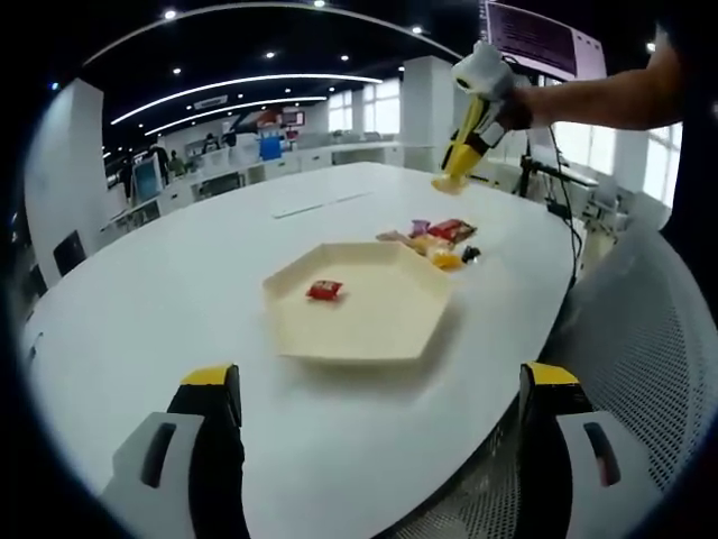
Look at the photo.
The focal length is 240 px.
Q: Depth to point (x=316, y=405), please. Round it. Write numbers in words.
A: seventeen centimetres
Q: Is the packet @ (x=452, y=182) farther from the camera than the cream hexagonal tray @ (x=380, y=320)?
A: yes
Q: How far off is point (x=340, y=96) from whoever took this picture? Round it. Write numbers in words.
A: five hundred sixteen centimetres
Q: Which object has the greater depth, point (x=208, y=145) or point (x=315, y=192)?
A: point (x=208, y=145)
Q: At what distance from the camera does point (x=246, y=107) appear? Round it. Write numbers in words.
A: four hundred eighty centimetres
